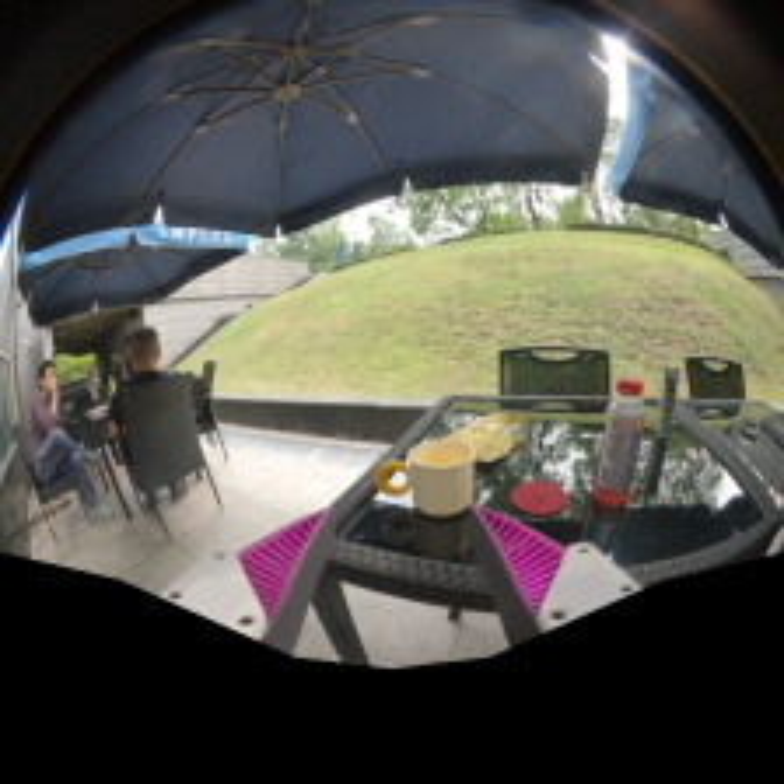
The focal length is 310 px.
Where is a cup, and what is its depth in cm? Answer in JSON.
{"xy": [439, 474], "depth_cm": 37.5}
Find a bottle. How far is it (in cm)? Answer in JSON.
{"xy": [624, 428], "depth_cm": 31.0}
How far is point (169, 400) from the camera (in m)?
1.306
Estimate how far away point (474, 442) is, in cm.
61.5
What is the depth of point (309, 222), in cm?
219.7
